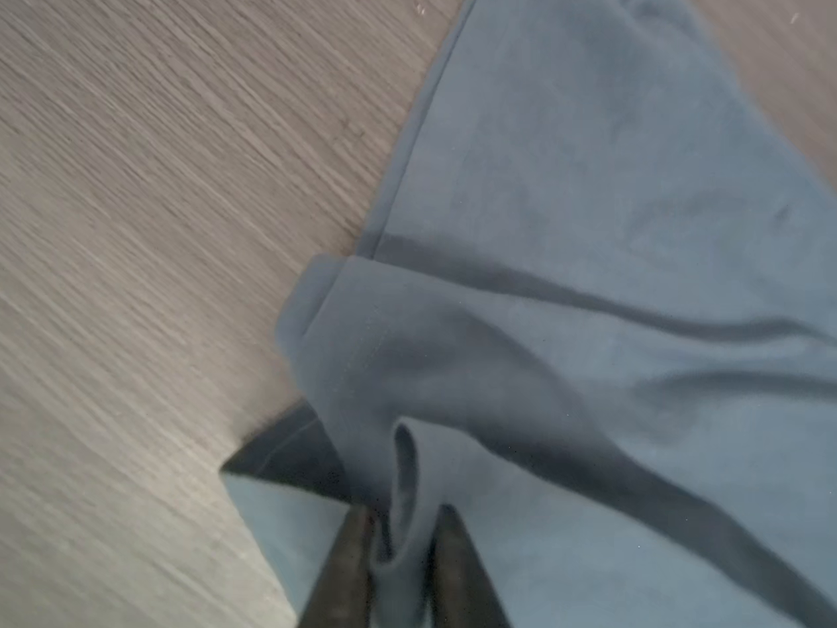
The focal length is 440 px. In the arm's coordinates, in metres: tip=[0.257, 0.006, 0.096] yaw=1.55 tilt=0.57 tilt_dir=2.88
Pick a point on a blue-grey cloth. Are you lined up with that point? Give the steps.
Blue-grey cloth: pixel (617, 346)
Going straight down, the gripper lands at: (391, 540)
Offset right in the picture ≈ 0.108 m
Offset up in the picture ≈ 0.033 m
Picture right, in the arm's axes = (cos(yaw), sin(yaw)) = (cos(1.55), sin(1.55)) = (0.021, 1.000)
Picture up, in the arm's axes = (-sin(yaw), cos(yaw)) = (-1.000, 0.021)
Move = offset right × picture right + offset up × picture up = 0.108 × (0.021, 1.000) + 0.033 × (-1.000, 0.021) = (-0.031, 0.109) m
New position = tip + move = (0.257, 0.006) + (-0.031, 0.109) = (0.226, 0.115) m
Distance to move = √((-0.031)² + 0.109²) = 0.113 m
Lined up (within 0.02 m)? 0.113 ≥ 0.02, so no
